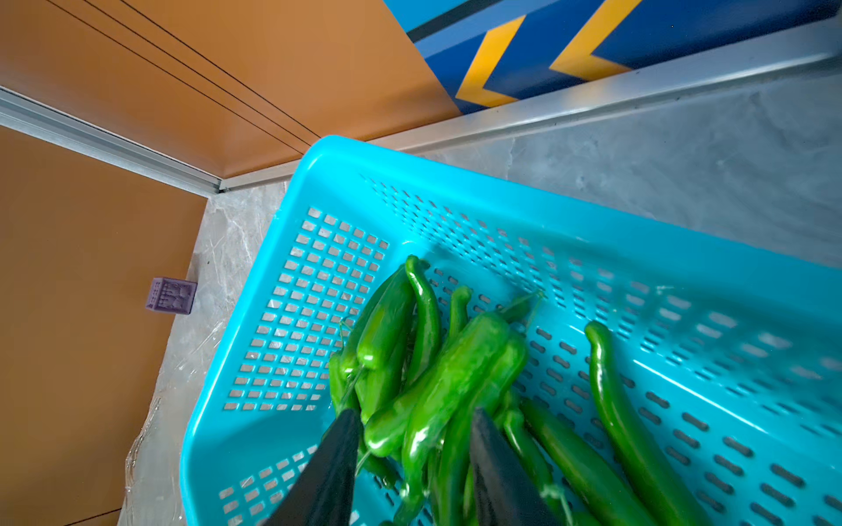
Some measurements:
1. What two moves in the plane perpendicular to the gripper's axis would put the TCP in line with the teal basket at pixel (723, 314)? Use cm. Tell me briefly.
The gripper should go 8.8 centimeters right and 3.7 centimeters up.
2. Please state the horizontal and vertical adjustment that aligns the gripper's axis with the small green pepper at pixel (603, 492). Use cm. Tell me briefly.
You'd move 8.5 centimeters right and 5.9 centimeters down.
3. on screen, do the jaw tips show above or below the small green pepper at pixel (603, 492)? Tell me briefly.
In the 2D image, the jaw tips are above the small green pepper at pixel (603, 492).
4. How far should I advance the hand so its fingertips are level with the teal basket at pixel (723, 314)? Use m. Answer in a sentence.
The remaining forward travel before the fingers are even with the teal basket at pixel (723, 314) is 0.007 meters.
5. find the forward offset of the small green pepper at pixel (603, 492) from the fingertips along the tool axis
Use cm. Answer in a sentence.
For the fingertips to be even with the small green pepper at pixel (603, 492), the arm must advance 1.3 centimeters.
